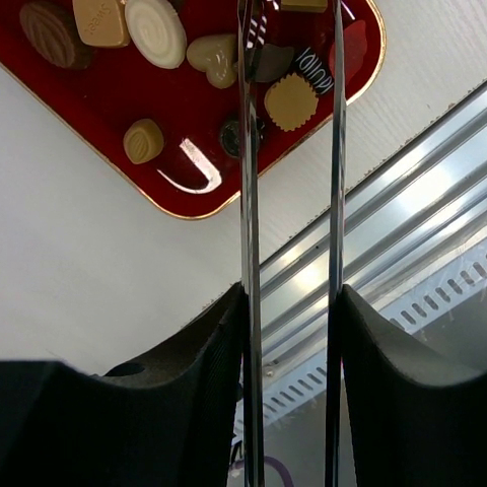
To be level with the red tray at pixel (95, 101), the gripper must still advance 13.3 cm.
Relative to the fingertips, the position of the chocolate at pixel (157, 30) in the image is higher.
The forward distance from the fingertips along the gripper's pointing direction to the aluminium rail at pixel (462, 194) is 11.5 cm.
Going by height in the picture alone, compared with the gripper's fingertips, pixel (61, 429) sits lower.
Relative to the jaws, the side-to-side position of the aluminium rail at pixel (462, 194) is 11.3 cm to the right.
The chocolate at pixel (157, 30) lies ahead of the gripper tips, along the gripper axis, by 13.6 cm.
